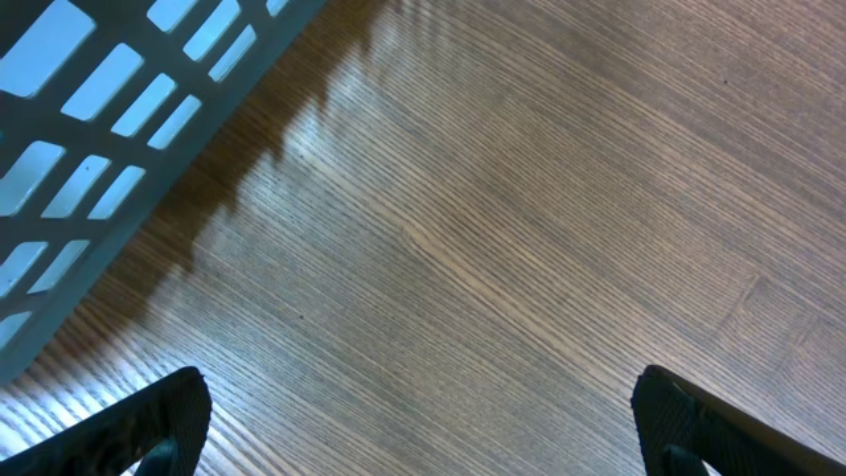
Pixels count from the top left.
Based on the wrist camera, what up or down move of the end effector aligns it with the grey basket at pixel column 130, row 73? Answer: 60 mm up
